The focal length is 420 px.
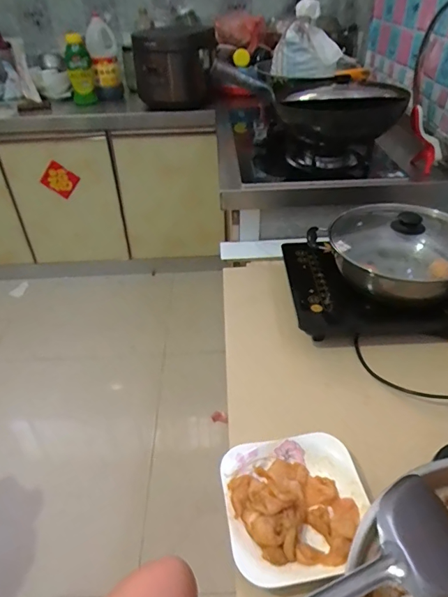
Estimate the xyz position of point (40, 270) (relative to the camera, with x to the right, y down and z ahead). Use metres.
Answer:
(-0.928, -0.143, 2.140)

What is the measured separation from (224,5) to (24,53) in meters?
0.922

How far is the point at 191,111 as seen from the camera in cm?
170.0

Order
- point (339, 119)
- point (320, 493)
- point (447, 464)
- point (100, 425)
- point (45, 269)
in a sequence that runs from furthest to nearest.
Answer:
point (45, 269)
point (100, 425)
point (339, 119)
point (320, 493)
point (447, 464)

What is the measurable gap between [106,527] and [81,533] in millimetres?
71

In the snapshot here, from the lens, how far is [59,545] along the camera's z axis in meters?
1.224

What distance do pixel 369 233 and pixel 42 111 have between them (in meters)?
1.396

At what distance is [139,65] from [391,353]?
1.421 meters

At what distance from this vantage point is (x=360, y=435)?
0.693 metres

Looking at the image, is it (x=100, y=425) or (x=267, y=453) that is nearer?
(x=267, y=453)

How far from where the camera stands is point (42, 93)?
169.8 cm

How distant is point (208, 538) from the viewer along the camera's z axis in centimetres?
122.8

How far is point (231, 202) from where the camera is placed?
1.046 metres

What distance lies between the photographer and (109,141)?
1.675m

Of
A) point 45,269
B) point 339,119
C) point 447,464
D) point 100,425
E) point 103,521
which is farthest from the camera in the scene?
point 45,269

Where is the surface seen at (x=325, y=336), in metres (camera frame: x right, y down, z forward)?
(0.193, 0.072, 0.802)

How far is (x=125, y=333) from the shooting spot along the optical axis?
1.882 m

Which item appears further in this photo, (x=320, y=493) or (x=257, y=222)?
(x=257, y=222)

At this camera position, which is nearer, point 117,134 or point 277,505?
point 277,505

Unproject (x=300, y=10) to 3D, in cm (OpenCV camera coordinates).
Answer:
(22.6, -85.2, 124.8)

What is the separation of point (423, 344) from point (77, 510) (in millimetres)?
1097

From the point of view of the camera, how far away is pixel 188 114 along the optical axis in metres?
1.696

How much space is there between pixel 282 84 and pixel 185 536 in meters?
1.394
